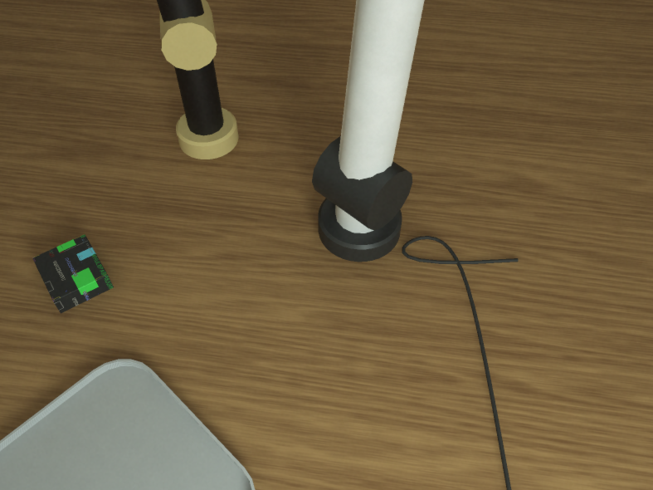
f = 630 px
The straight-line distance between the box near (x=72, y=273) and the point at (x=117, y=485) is 27.6 centimetres.
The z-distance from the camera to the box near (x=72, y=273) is 79.8 centimetres.
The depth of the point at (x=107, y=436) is 69.4 centimetres.
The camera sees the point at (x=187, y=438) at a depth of 69.2 centimetres.
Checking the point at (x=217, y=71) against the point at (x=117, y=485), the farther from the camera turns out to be the point at (x=217, y=71).
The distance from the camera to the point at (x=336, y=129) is 100.7 centimetres.
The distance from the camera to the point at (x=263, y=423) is 70.6 centimetres.
